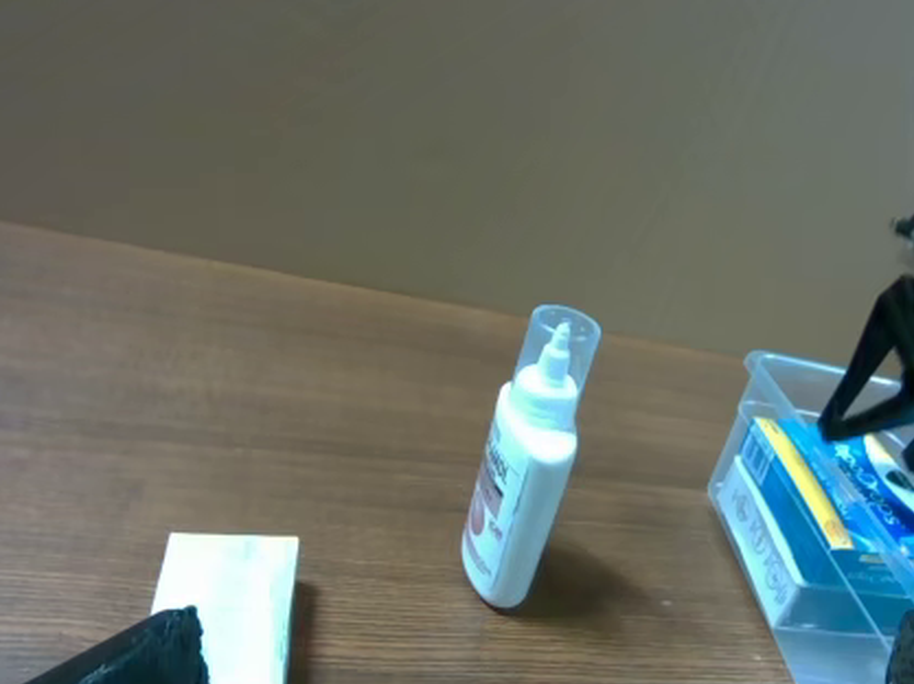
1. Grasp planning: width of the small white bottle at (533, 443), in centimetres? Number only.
3.7
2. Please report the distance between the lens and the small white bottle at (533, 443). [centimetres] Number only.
28.8
